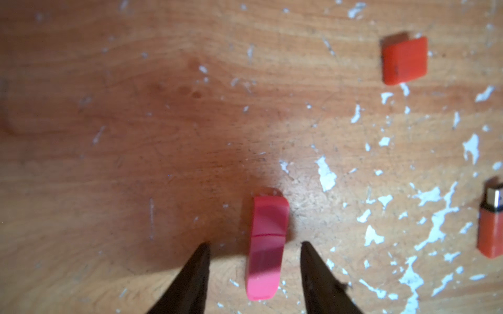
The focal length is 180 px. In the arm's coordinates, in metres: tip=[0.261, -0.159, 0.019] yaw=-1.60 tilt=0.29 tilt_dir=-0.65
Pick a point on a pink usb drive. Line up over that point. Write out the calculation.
Pink usb drive: pixel (271, 207)
Spot straight below the gripper: (254, 251)
Gap right in the image ≈ 0.008 m
Gap up in the image ≈ 0.025 m
Image right, in the arm's axes = (cos(yaw), sin(yaw)) = (cos(-1.60), sin(-1.60)) = (-0.029, -1.000)
Image up, in the arm's axes = (-sin(yaw), cos(yaw)) = (1.000, -0.029)
Move = gap right · image right + gap up · image up = 0.008 · (-0.029, -1.000) + 0.025 · (1.000, -0.029) = (0.025, -0.009) m
New position = tip + move = (0.261, -0.159) + (0.025, -0.009) = (0.286, -0.168) m
Distance to move = √(0.025² + (-0.009)²) = 0.027 m
Already lined up (within 0.02 m)? 0.027 ≥ 0.02, so no
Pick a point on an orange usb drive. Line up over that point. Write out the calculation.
Orange usb drive: pixel (404, 56)
Spot straight below the gripper: (254, 251)
Gap right in the image ≈ 0.070 m
Gap up in the image ≈ 0.092 m
Image right, in the arm's axes = (cos(yaw), sin(yaw)) = (cos(-1.60), sin(-1.60)) = (-0.029, -1.000)
Image up, in the arm's axes = (-sin(yaw), cos(yaw)) = (1.000, -0.029)
Move = gap right · image right + gap up · image up = 0.070 · (-0.029, -1.000) + 0.092 · (1.000, -0.029) = (0.090, -0.073) m
New position = tip + move = (0.261, -0.159) + (0.090, -0.073) = (0.351, -0.232) m
Distance to move = √(0.090² + (-0.073)²) = 0.116 m
Already lined up (within 0.02 m)? 0.116 ≥ 0.02, so no
